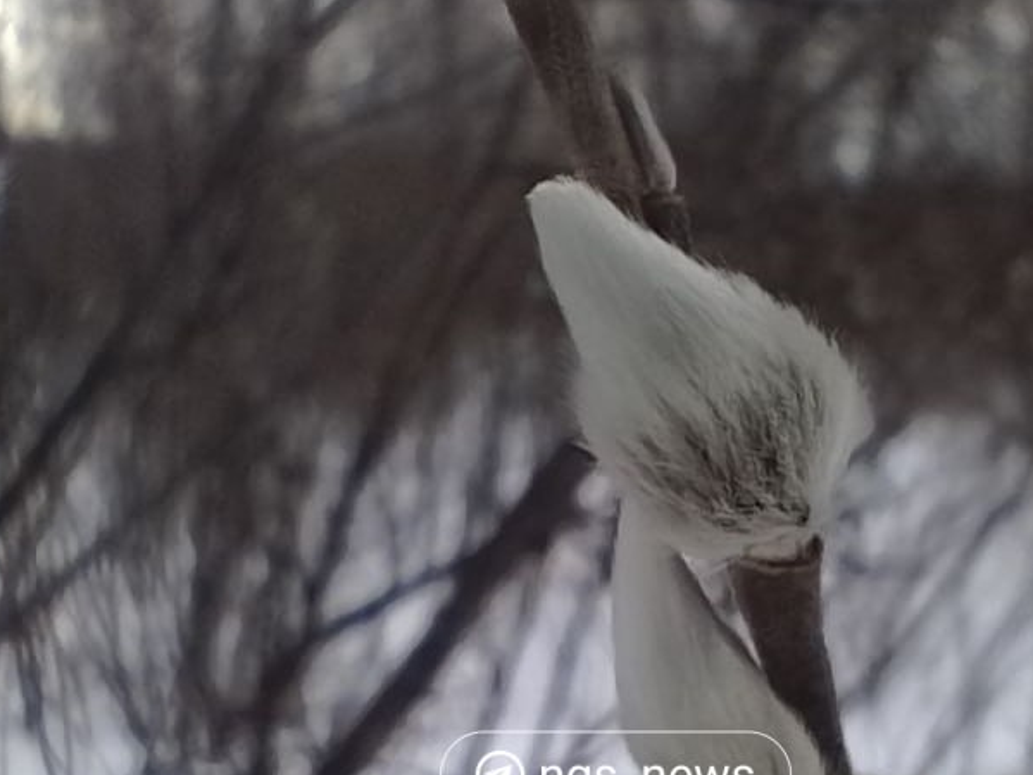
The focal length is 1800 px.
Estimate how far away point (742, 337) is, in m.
0.089
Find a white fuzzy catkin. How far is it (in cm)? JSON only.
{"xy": [699, 384], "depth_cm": 8.8}
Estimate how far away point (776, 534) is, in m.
0.092
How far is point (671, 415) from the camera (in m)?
0.089
